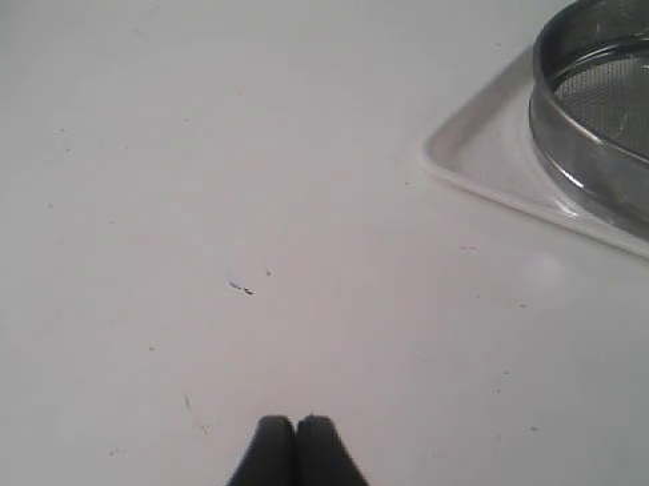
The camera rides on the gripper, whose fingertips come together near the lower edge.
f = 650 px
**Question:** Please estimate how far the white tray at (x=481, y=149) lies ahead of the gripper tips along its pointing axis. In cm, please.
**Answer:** 29.5 cm

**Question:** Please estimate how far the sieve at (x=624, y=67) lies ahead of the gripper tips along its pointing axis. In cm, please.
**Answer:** 35.0 cm

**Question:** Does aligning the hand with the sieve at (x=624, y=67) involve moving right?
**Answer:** yes

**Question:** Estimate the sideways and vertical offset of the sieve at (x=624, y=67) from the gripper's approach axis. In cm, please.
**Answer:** 21.7 cm to the right, then 5.7 cm up

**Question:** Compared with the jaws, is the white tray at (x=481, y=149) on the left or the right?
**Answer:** right

